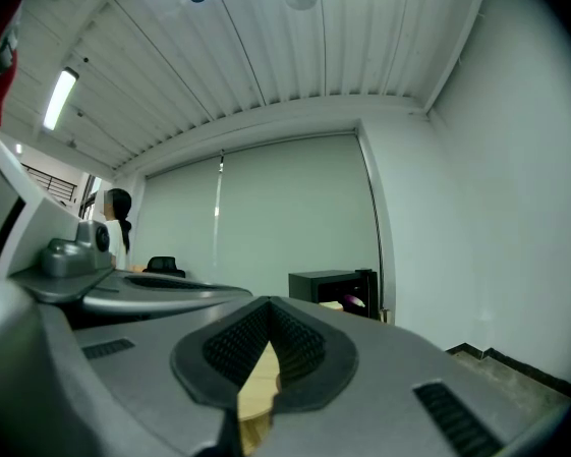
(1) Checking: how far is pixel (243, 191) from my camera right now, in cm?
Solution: I'd estimate 170.3 centimeters.
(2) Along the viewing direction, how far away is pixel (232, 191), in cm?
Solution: Approximately 172.7 centimeters.
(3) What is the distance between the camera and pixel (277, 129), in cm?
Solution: 161.2 centimeters or so.
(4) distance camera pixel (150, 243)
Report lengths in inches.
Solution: Roughly 71.4 inches from the viewpoint.
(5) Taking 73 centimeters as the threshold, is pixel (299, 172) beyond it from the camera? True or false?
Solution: True.
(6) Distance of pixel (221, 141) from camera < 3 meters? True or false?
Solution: True.
